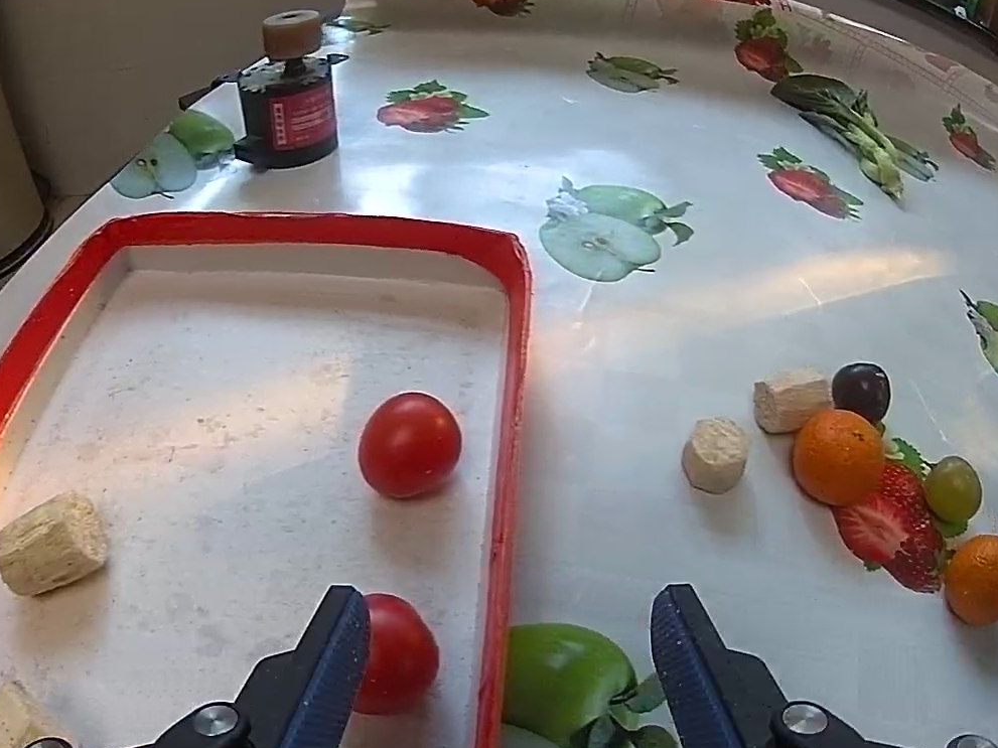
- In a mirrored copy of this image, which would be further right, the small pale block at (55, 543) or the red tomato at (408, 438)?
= the small pale block
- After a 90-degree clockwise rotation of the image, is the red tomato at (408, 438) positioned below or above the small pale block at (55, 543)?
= below
